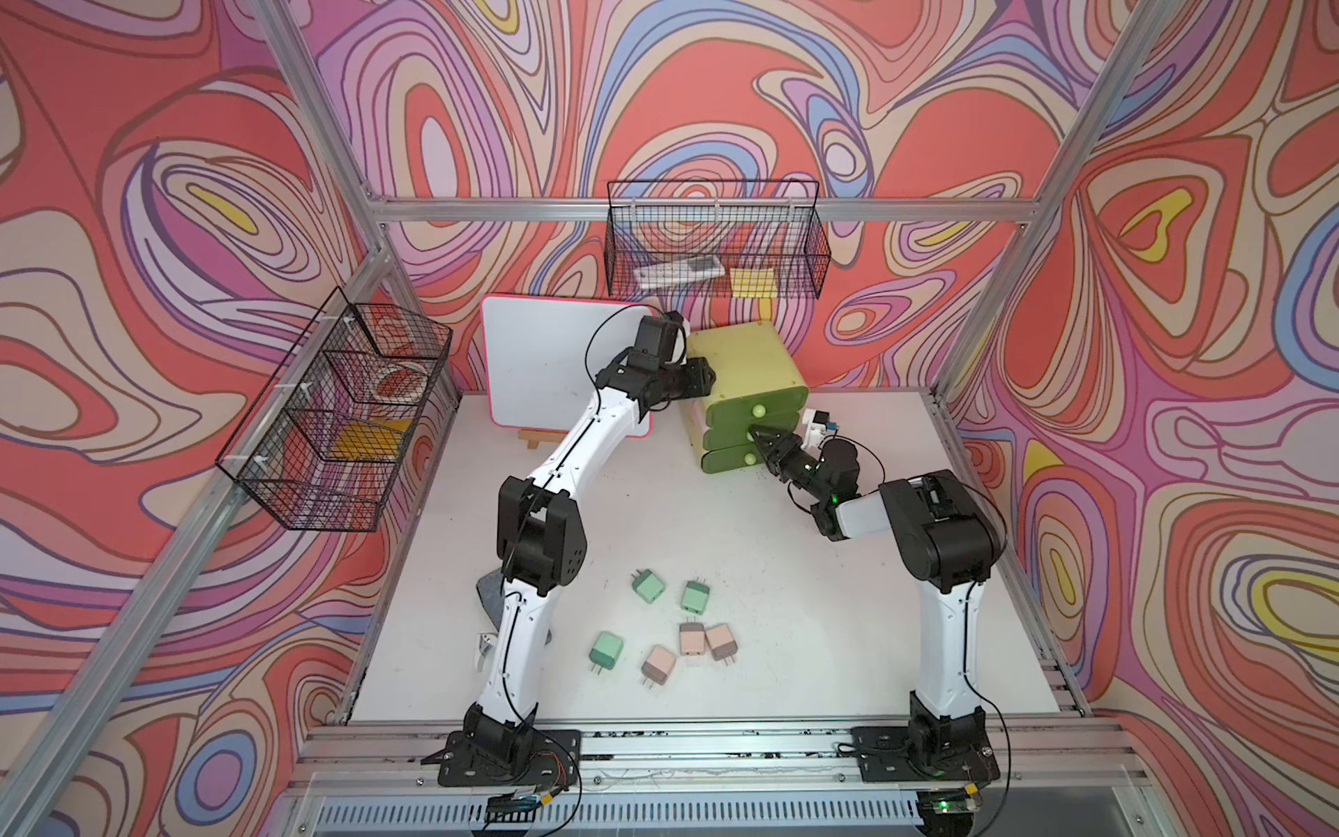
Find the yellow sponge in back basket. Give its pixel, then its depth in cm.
(763, 281), 92.7 cm
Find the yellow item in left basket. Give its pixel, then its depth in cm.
(356, 439), 72.7 cm
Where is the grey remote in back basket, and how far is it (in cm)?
(679, 271), 90.5 cm
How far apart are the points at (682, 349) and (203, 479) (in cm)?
62.9
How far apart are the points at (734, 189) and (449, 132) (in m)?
0.482
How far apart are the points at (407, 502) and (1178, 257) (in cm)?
133.4
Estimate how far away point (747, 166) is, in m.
0.882
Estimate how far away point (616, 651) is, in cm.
83.1
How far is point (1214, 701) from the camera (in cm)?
63.6
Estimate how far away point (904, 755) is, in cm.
74.2
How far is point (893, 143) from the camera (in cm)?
85.4
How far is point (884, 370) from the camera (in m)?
1.230
